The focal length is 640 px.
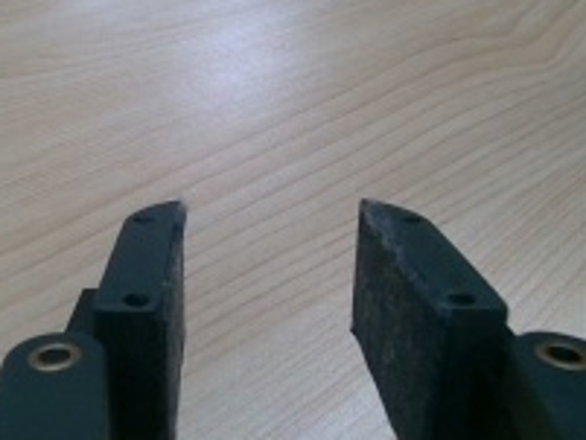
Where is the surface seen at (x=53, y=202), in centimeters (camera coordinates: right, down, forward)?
(-8.7, -0.6, 22.1)

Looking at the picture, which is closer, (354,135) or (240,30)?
(354,135)

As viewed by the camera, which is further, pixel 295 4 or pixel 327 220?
pixel 295 4

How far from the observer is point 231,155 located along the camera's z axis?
0.803ft

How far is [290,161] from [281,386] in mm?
94

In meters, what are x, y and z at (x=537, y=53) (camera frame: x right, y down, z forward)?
(0.110, -0.076, 0.304)

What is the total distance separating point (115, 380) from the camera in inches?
3.21

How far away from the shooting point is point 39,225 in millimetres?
213

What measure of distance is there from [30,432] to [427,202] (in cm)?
19.2

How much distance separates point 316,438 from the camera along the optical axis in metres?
0.172

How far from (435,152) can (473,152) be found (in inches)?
0.57

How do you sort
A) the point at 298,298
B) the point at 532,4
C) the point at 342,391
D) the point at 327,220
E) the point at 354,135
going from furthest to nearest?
the point at 532,4
the point at 354,135
the point at 327,220
the point at 298,298
the point at 342,391

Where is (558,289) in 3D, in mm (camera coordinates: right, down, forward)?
(83, 22, 213)

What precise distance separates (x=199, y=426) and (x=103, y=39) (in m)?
0.199

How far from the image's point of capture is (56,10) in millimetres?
308

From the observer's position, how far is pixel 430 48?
0.303 meters

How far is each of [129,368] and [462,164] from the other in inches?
7.62

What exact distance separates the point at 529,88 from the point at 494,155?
0.163 feet

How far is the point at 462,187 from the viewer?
24.2cm

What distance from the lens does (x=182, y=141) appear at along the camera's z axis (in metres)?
0.248

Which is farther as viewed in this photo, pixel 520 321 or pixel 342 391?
pixel 520 321

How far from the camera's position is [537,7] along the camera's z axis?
0.334m

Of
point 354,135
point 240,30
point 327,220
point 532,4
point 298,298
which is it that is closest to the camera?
point 298,298
